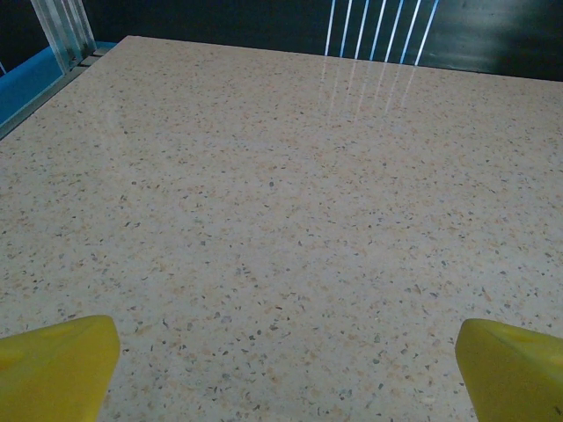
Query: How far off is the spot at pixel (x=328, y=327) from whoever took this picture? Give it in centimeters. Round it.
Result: 18 cm
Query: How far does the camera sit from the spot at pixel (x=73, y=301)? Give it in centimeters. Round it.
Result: 18 cm
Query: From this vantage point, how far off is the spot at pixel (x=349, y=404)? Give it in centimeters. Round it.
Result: 15 cm
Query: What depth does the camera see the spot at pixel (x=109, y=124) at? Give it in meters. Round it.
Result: 0.30 m
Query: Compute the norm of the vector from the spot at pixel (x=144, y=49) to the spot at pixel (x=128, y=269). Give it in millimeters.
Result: 320 mm
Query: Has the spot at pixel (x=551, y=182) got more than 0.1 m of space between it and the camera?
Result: Yep
